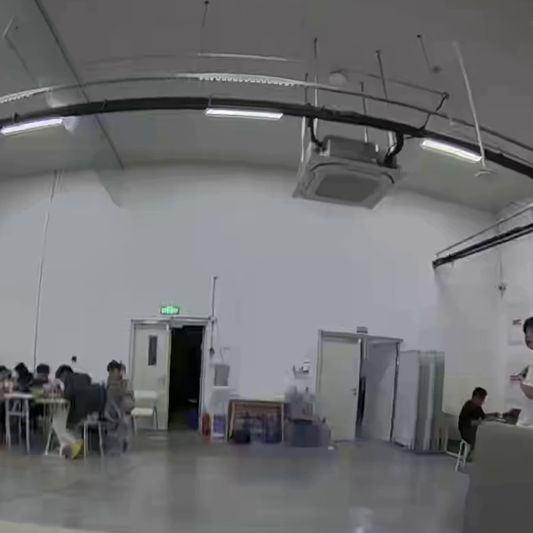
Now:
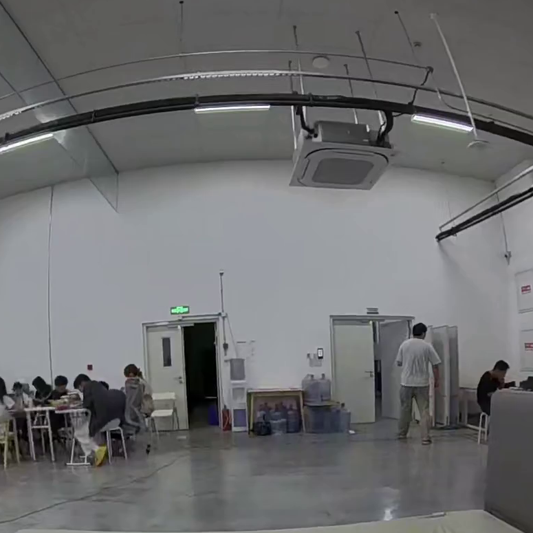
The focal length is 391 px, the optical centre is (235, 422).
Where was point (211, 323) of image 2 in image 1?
[200, 326]
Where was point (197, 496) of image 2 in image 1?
[169, 500]
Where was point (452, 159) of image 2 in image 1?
[458, 186]
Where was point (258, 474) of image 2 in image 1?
[234, 482]
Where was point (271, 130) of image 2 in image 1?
[280, 139]
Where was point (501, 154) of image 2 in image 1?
[507, 186]
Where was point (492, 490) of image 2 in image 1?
[470, 522]
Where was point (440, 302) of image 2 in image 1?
[430, 327]
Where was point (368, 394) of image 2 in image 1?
[350, 412]
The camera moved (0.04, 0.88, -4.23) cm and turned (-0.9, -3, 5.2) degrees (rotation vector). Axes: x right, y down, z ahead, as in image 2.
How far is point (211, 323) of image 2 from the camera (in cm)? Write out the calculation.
Match in image 1: (200, 326)
Lens distortion: small
Corrected for the turn = (200, 326) rotated by (0.9, 3, -5.2) degrees = (212, 323)
Shift in x = 212 − 211 = 1 px, too small to triangulate
Depth by eye ≈ 705.9 cm
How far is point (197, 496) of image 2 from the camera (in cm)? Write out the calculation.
Match in image 1: (169, 500)
Lens distortion: small
Corrected for the turn = (169, 500) rotated by (0.9, 3, -5.2) degrees = (197, 498)
Shift in y = 498 − 496 = 2 px, too small to triangulate
Depth by eye ≈ 351.3 cm
